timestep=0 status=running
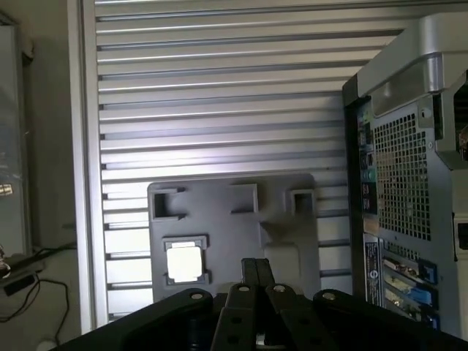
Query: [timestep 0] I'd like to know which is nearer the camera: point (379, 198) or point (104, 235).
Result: point (379, 198)
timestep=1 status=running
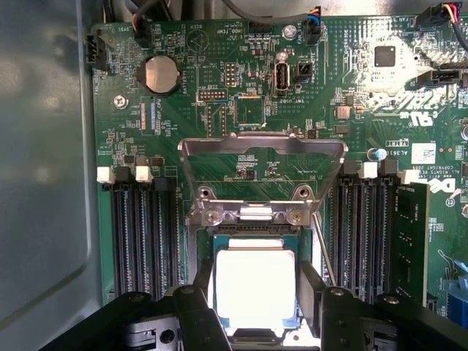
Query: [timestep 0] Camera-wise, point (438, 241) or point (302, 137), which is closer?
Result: point (438, 241)
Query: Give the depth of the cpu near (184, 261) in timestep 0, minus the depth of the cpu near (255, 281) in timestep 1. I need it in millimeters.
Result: 210
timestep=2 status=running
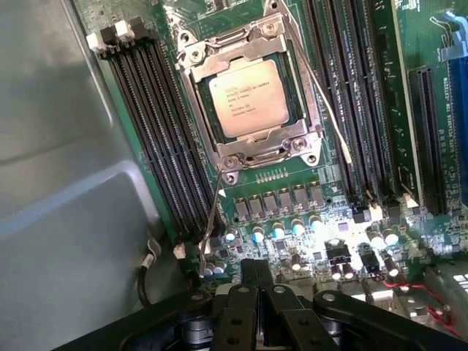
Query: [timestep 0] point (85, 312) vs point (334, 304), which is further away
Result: point (85, 312)
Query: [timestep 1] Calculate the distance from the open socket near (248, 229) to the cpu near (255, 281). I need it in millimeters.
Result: 30
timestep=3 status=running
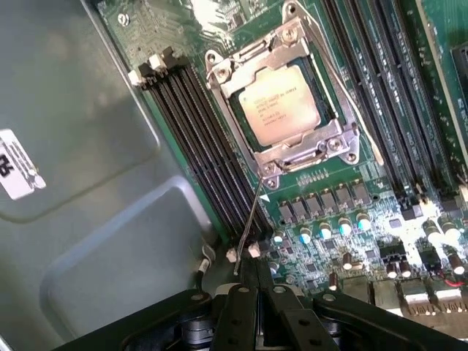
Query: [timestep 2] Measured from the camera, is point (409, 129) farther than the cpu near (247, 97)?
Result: nope
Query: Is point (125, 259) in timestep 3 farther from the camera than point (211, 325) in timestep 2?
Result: yep
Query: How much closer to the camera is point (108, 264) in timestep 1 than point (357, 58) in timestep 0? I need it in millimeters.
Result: 206
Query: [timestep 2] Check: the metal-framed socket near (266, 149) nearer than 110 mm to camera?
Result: nope
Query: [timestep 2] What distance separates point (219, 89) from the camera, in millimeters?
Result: 177
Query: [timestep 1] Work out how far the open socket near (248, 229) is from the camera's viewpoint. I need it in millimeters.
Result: 160
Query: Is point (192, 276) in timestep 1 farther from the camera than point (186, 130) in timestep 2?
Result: nope
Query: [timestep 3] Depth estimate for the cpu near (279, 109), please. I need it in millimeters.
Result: 179
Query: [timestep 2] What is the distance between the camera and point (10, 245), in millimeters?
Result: 114
